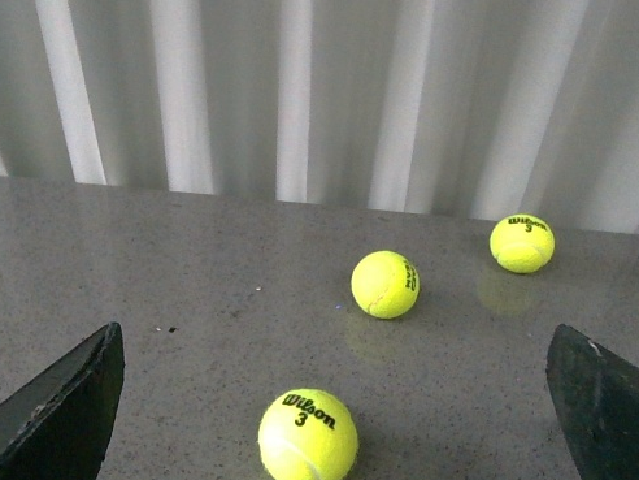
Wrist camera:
Camera-to-surface at (131, 449) range? Tell me briefly.
About 370 mm.
Need to know the nearer one: the surface at (37, 236) or the surface at (633, 424). Answer in a sentence.
That's the surface at (633, 424).
Estimate the camera's range to the surface at (268, 380). Tell me briefly.
Approximately 440 mm.
Estimate how far the surface at (268, 380) lies from the surface at (633, 424) in the physical scene. Tell me briefly.
381 mm or so.
How much is the distance from the surface at (251, 96) to the surface at (37, 236)? Tell me briefly.
roughly 314 mm
Less than 200 mm from the camera: is that where the surface at (568, 357) is? True or false?
true
